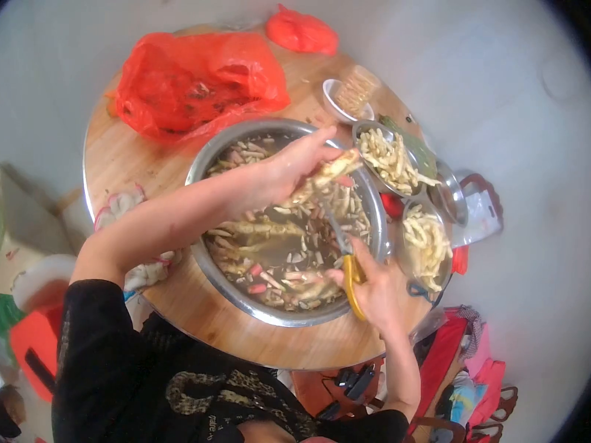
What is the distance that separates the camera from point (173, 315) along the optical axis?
335 mm

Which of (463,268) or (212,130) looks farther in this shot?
(463,268)

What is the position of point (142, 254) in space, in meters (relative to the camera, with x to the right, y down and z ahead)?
(-0.169, 0.037, 0.210)

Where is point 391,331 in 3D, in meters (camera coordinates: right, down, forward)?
(0.148, 0.164, 0.294)

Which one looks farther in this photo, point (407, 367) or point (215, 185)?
point (407, 367)

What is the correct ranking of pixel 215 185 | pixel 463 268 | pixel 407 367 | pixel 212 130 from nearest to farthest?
pixel 215 185
pixel 407 367
pixel 212 130
pixel 463 268

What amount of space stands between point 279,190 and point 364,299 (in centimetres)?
19.1

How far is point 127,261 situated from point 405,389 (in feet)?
1.544

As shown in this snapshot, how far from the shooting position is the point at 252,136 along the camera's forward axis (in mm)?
385

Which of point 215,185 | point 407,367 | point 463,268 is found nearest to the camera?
point 215,185

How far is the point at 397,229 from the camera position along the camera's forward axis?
0.623 meters

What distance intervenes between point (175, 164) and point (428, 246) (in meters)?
0.624

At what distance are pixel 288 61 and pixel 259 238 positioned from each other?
0.672m

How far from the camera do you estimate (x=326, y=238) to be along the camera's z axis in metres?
0.392

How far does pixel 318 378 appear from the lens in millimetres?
682

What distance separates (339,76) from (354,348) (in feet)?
3.067

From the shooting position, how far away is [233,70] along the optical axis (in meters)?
0.367

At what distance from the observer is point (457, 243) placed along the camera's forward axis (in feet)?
3.212

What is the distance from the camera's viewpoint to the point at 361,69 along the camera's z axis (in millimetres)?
546

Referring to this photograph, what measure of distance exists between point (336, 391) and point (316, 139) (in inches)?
34.37

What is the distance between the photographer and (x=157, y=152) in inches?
15.29

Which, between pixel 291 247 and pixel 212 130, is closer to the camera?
pixel 291 247

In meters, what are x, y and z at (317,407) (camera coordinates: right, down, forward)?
(0.105, 0.709, 0.653)
